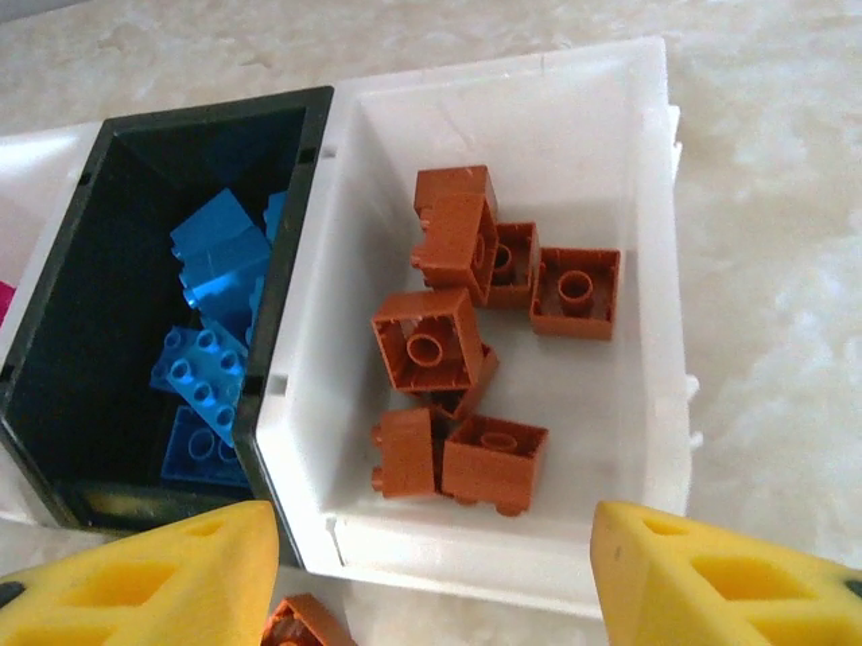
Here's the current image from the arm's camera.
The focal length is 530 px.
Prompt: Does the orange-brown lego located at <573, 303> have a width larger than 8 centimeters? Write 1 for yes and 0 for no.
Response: 0

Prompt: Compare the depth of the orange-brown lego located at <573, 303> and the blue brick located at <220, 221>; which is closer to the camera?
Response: It's the orange-brown lego.

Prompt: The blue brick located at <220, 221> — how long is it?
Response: I'd say 4.1 centimeters.

